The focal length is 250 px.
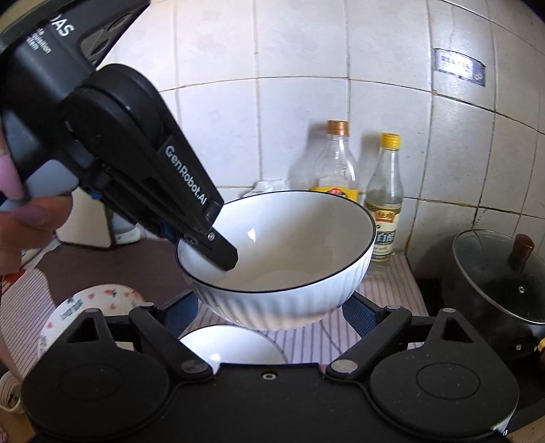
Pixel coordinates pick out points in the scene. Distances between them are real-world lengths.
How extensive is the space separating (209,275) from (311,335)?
242 millimetres

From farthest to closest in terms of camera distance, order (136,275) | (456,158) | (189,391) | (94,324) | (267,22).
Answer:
(136,275)
(456,158)
(267,22)
(94,324)
(189,391)

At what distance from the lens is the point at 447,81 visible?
297 mm

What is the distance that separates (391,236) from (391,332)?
0.375 metres

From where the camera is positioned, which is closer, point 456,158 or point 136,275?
point 456,158

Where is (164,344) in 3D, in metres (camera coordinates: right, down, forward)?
(-0.030, 0.032, 0.065)

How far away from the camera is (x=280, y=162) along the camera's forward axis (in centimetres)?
44.5

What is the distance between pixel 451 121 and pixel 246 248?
0.437 m

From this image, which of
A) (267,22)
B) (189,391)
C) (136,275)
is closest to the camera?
(189,391)

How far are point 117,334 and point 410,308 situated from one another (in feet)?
1.369

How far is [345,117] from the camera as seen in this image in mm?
380

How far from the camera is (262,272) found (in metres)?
0.173

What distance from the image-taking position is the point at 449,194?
40.2cm

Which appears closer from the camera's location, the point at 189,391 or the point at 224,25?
the point at 189,391

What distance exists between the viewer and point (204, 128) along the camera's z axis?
17.10 inches

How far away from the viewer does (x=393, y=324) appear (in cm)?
7.6

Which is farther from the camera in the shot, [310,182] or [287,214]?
[310,182]

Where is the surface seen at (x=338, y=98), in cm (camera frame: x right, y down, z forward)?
(11.6, -22.9, 36.7)

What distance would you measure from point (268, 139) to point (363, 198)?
20.2 centimetres

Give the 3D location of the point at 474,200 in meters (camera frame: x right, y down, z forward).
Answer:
(0.427, -0.075, 0.391)

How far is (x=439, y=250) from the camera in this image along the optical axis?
46.2cm

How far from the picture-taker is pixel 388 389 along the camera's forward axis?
45 millimetres
